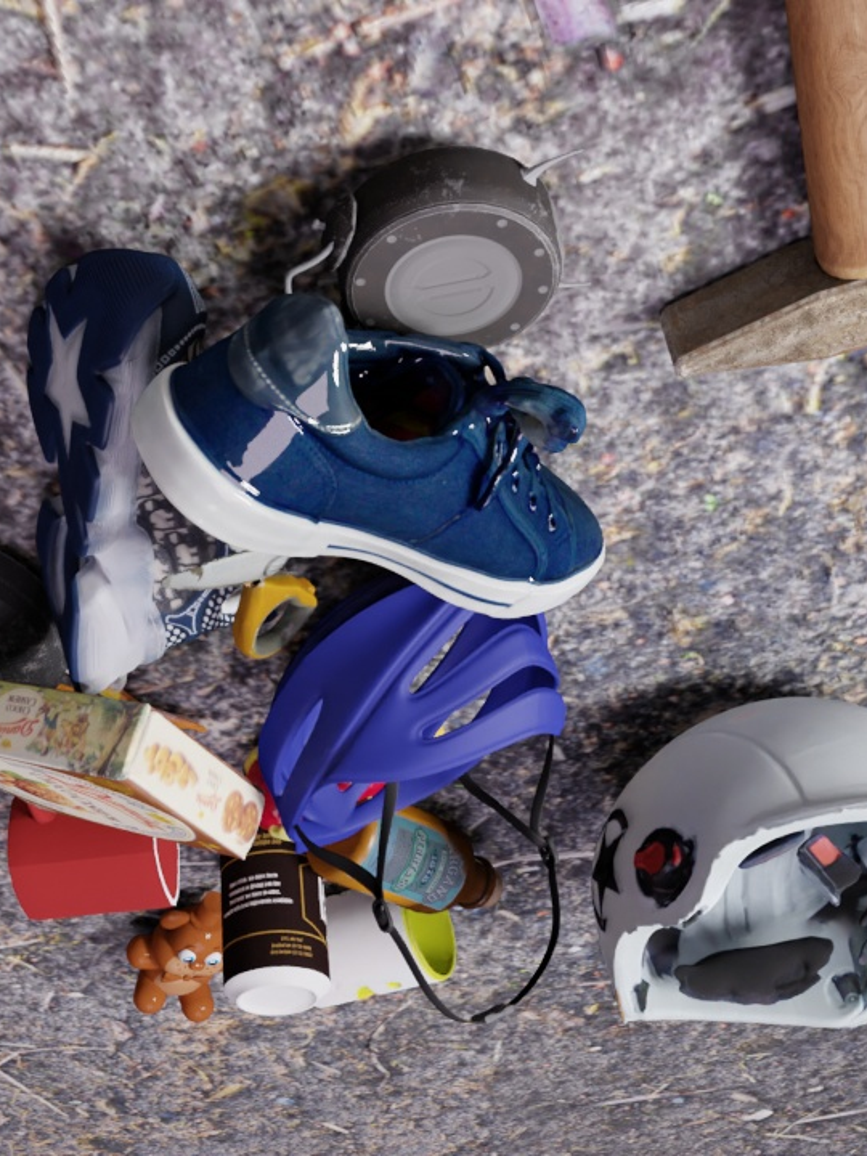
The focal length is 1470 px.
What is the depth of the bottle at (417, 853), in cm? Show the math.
Edges: (328, 845), (497, 903)
Physical size ~ 12.4 cm
Size in pixels = sqrt((497 - 328)**2 + (903 - 845)**2) = 179 px
Depth = focal length * physical size / size in pixels = 1470 * 12.4 / 179 = 101.8 cm
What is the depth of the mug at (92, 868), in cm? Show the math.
Edges: (7, 856), (176, 900)
Physical size ~ 11.5 cm
Size in pixels = sqrt((176 - 7)**2 + (900 - 856)**2) = 175 px
Depth = focal length * physical size / size in pixels = 1470 * 11.5 / 175 = 96.6 cm
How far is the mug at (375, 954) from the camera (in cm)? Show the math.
Edges: (328, 949), (456, 949)
Physical size ~ 9.7 cm
Size in pixels = 456 - 328 = 128 px
Depth = focal length * physical size / size in pixels = 1470 * 9.7 / 128 = 111.4 cm
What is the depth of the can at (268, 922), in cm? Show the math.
Edges: (267, 830), (279, 1016)
Physical size ~ 12.8 cm
Size in pixels = sqrt((279 - 267)**2 + (1016 - 830)**2) = 186 px
Depth = focal length * physical size / size in pixels = 1470 * 12.8 / 186 = 101.2 cm
